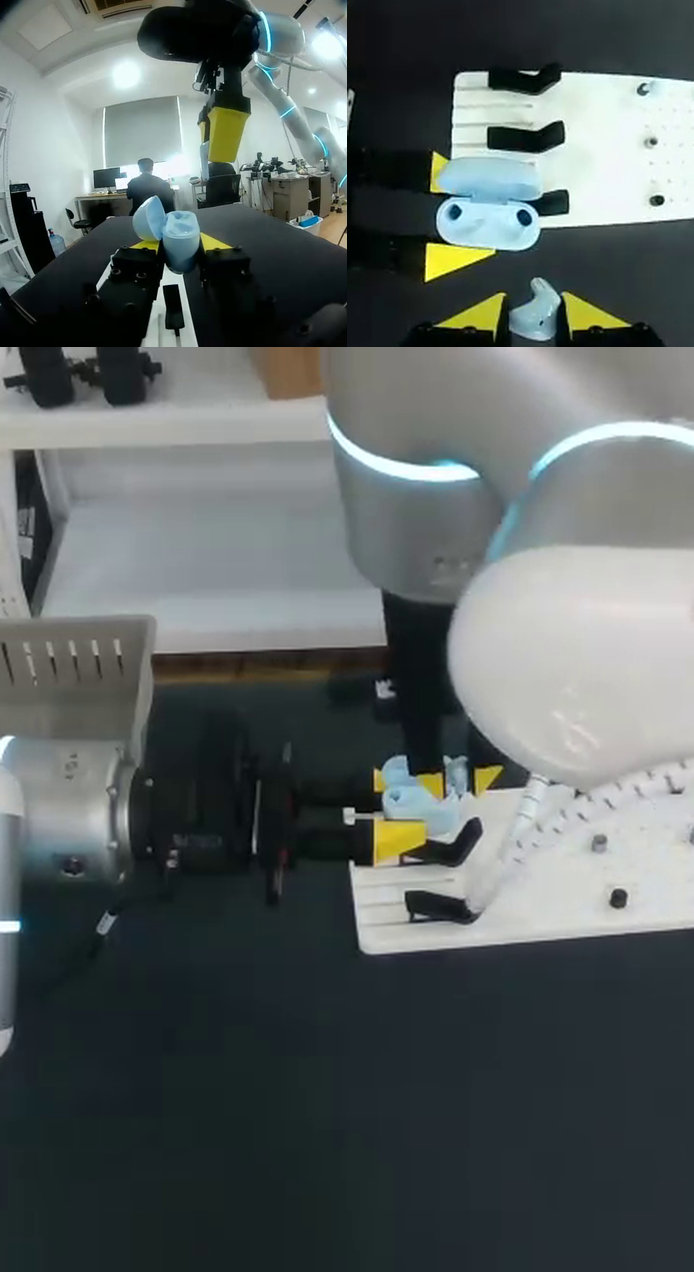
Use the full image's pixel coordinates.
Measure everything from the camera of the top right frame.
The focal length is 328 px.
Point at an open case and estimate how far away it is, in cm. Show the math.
Position in the image: (488, 224)
Edges: (489, 157), (489, 247)
Size in the image = 247 - 157 = 90 px
True size ≈ 4.2 cm
Distance from the camera = focal length * true size / size in the image = 328 * 4.2 / 90 = 15.3 cm
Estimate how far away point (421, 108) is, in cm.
31.3
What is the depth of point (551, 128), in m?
0.285
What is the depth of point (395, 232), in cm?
28.8
